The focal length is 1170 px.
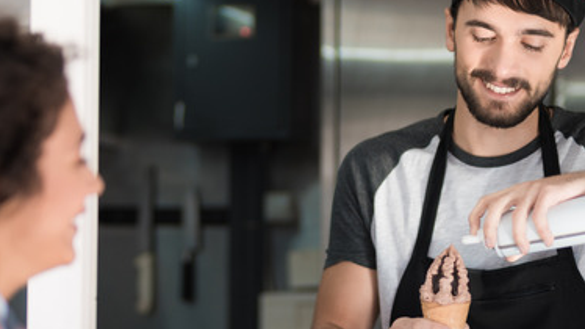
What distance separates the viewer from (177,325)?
518 cm

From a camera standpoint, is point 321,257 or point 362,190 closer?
point 362,190

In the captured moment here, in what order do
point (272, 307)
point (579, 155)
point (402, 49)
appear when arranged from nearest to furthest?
1. point (579, 155)
2. point (402, 49)
3. point (272, 307)

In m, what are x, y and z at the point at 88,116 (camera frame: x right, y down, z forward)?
(-0.30, -0.07, 1.71)

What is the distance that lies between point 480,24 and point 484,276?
45 cm

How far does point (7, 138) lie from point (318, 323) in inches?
55.0

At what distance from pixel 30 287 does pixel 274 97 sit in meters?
3.05

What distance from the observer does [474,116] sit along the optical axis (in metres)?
2.09

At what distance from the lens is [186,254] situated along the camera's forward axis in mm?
5138

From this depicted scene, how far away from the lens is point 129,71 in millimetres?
5297

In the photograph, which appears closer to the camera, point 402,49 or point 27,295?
point 27,295

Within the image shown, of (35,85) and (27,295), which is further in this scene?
(27,295)

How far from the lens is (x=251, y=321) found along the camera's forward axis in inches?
199

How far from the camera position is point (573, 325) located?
6.68 feet

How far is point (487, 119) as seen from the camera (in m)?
2.06

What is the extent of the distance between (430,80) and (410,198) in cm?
176

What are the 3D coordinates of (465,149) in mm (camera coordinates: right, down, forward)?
(325, -28, 2195)

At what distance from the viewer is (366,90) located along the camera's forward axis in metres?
3.95

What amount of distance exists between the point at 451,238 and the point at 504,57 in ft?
1.13

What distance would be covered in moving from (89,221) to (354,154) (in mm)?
701

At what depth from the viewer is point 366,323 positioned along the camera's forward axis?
2204mm

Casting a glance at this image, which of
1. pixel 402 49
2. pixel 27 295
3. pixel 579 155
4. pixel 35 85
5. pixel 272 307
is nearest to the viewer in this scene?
pixel 35 85

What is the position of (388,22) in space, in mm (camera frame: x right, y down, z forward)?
(323, -475, 3939)
